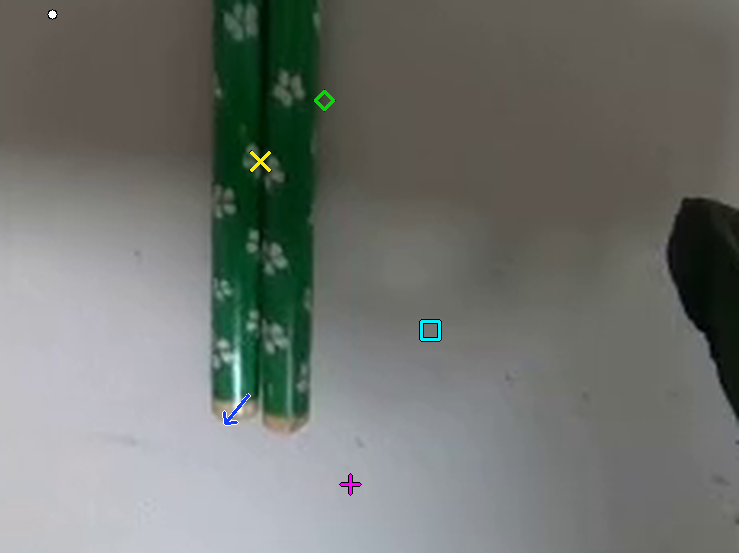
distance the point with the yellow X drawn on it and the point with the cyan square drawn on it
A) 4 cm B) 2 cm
A
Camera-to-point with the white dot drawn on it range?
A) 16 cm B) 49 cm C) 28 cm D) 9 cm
A
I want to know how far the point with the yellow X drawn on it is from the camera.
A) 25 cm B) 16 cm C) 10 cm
B
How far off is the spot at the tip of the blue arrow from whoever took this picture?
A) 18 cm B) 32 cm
A
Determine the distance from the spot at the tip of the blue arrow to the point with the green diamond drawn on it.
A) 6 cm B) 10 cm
A
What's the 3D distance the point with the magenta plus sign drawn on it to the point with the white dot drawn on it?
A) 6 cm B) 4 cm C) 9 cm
C
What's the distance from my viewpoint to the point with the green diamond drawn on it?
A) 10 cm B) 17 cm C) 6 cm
B
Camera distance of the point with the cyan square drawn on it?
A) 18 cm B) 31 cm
A
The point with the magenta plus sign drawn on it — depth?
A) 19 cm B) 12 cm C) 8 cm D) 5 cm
A
